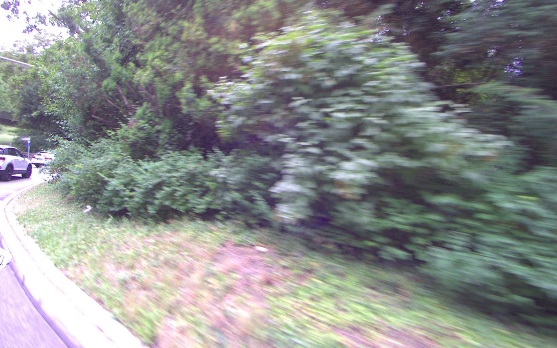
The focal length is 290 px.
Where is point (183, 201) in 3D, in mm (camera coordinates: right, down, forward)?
(-1394, 275, 4142)

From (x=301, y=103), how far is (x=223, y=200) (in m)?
1.83

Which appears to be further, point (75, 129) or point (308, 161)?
point (75, 129)

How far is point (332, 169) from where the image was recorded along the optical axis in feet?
8.43

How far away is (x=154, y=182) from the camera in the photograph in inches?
162

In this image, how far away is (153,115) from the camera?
5.28 m

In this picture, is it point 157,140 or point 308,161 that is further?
point 157,140

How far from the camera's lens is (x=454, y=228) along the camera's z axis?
8.14ft

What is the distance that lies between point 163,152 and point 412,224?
13.8ft

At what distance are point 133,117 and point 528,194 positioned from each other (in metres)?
5.78

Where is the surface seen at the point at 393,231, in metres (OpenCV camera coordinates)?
(1.09, 0.46, 2.75)

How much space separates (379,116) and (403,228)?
0.98 metres

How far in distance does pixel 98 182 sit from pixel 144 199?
5.90 feet

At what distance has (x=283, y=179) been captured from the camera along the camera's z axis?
11.1 ft

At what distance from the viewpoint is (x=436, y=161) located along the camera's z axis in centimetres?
230

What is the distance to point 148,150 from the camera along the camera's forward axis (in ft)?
16.9

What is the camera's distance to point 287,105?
3.63 m

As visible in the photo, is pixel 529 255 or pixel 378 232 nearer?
pixel 529 255

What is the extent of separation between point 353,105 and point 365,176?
2.16 ft

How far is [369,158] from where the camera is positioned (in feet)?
8.32

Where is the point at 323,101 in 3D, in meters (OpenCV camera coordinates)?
(0.41, -0.74, 2.73)

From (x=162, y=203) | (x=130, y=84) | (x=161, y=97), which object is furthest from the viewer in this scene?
(x=130, y=84)

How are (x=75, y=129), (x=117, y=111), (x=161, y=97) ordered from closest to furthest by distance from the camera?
1. (x=161, y=97)
2. (x=117, y=111)
3. (x=75, y=129)
